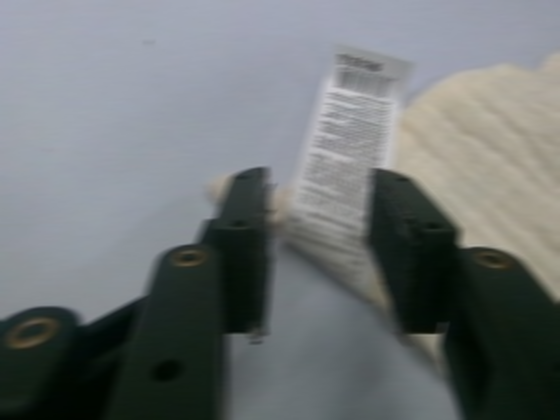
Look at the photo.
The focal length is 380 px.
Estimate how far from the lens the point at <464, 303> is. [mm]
69

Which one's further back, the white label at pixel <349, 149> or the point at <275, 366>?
white label at pixel <349, 149>

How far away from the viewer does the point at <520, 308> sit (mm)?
60

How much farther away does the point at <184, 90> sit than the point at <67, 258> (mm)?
31

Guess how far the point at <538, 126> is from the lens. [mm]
151

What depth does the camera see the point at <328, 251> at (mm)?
123

